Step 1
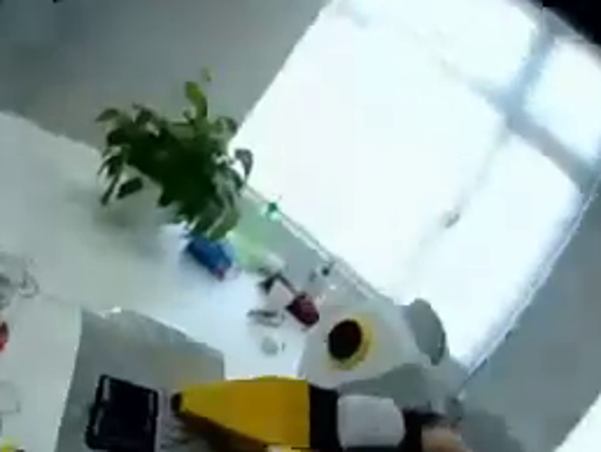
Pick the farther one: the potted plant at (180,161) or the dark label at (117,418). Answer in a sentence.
Of the two, the potted plant at (180,161) and the dark label at (117,418), the farther is the potted plant.

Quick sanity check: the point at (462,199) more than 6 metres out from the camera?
no

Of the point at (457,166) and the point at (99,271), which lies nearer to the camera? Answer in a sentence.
Between the point at (99,271) and the point at (457,166), the nearer to the camera turns out to be the point at (99,271).

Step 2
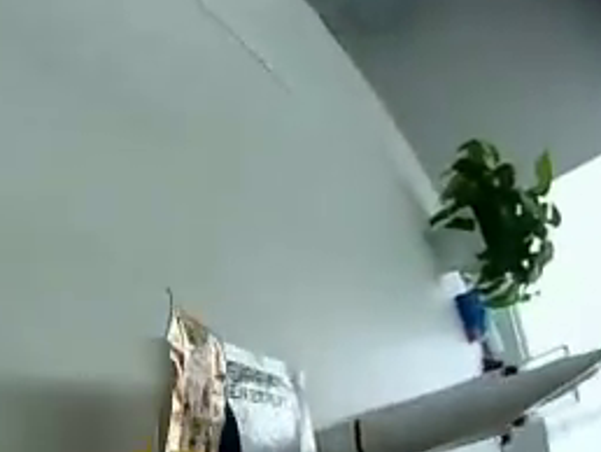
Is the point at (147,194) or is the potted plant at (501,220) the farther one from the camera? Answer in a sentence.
Between the point at (147,194) and the potted plant at (501,220), the object deeper in the scene is the potted plant at (501,220).

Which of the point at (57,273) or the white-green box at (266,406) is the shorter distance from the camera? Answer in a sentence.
Between the point at (57,273) and the white-green box at (266,406), the one closer to the camera is the point at (57,273).

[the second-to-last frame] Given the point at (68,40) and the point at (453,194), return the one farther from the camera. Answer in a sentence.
Of the point at (68,40) and the point at (453,194), the more remote from the camera is the point at (68,40).

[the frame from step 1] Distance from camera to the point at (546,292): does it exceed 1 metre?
yes

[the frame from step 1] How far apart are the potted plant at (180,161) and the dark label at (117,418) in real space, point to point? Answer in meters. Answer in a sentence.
The potted plant at (180,161) and the dark label at (117,418) sit about 0.94 metres from each other.

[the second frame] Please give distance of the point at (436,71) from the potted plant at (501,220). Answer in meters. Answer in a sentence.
The distance of the point at (436,71) from the potted plant at (501,220) is about 2.19 metres.

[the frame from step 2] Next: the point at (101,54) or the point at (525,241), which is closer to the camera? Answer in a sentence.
Comparing the point at (101,54) and the point at (525,241), the smaller distance from the camera belongs to the point at (101,54).

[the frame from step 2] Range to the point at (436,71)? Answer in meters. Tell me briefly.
The depth of the point at (436,71) is 2.95 metres.

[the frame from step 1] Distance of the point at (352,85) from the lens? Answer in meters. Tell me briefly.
The depth at the point at (352,85) is 2.59 metres.

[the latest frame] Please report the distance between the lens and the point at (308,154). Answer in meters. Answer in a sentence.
The camera is separated from the point at (308,154) by 0.51 metres.

